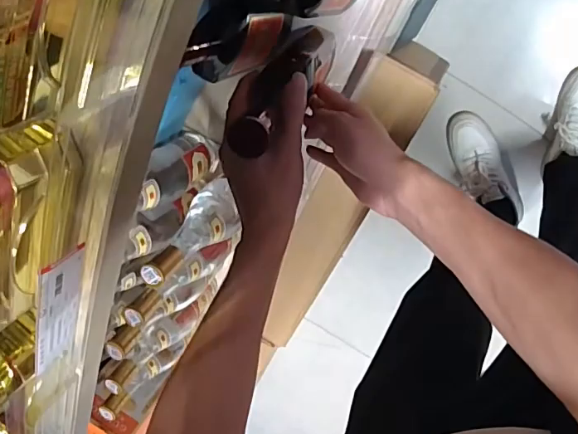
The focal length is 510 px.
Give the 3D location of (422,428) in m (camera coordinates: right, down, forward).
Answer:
(0.145, 0.223, 0.502)

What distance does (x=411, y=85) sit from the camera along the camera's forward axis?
0.662 metres

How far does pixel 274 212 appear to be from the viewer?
1.414ft

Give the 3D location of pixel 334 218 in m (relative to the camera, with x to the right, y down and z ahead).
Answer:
(0.072, 0.002, 0.800)

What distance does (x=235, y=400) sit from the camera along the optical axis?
389 mm

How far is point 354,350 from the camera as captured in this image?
4.581 feet

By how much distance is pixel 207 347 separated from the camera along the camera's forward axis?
38.1 centimetres

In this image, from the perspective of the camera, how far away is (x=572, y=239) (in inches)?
25.69

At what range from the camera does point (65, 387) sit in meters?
0.363

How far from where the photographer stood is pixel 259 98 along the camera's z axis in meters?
0.459

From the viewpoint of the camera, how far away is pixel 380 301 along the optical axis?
4.275 feet
